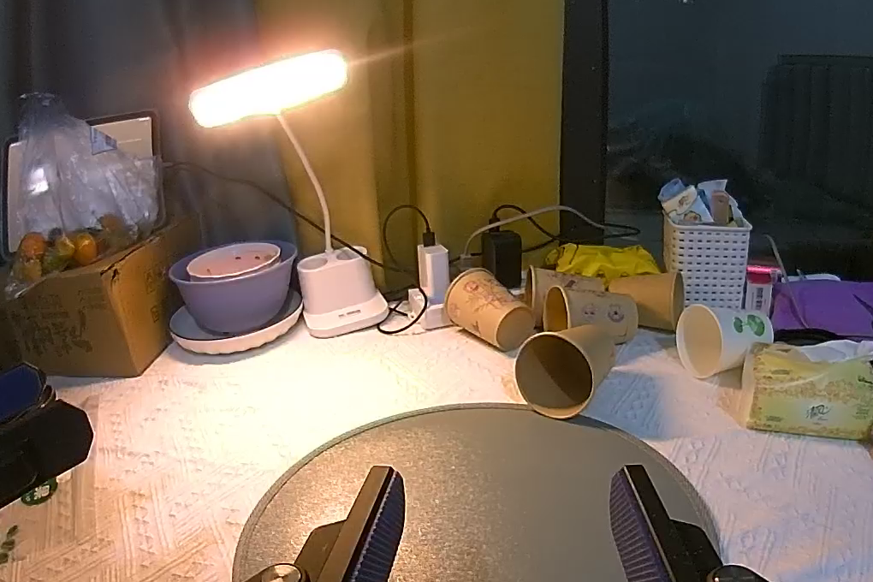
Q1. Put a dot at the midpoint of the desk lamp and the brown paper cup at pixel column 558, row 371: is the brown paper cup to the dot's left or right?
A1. right

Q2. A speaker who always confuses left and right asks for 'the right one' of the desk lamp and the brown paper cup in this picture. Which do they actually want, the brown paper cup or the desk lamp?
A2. the desk lamp

